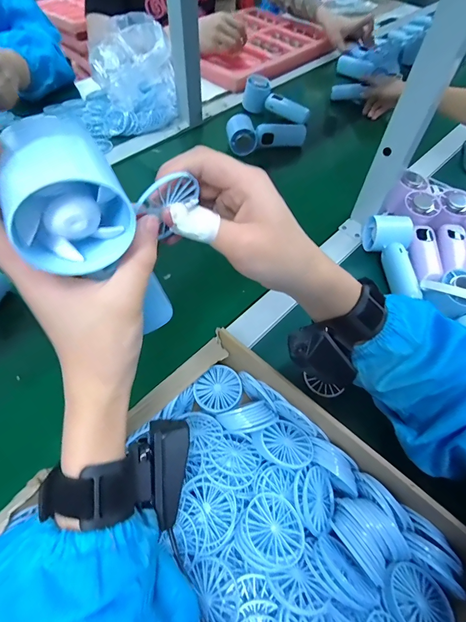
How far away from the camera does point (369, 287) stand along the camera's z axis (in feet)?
0.863

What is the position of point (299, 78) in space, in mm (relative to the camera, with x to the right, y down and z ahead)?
(181, -635, 900)

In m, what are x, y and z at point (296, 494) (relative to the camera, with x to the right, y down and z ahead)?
(0.054, 0.156, 0.280)

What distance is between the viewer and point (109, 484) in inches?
7.59

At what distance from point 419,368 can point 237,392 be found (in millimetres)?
173

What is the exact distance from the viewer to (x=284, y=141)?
0.649 meters

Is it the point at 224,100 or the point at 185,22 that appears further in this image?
the point at 224,100

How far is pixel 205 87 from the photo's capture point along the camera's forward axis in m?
0.799

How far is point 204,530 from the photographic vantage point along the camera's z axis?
10.40 inches

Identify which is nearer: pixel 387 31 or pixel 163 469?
pixel 163 469

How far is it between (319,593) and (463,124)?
81.7 cm

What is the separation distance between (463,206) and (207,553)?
558 mm

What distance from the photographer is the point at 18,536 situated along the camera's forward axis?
0.193 meters

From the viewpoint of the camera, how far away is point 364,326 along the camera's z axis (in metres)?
0.265

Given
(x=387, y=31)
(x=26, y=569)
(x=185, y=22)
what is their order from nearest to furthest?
(x=26, y=569) → (x=185, y=22) → (x=387, y=31)

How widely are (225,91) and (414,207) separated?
1.822 feet

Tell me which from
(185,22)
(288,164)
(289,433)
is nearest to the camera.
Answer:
(289,433)

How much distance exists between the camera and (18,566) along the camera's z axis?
177 millimetres

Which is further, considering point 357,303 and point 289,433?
point 289,433

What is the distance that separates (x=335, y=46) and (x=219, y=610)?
1.096 meters

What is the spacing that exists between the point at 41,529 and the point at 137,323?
0.130 m

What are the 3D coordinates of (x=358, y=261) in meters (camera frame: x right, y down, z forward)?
(0.201, -0.079, 0.525)

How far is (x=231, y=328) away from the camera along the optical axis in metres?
0.463
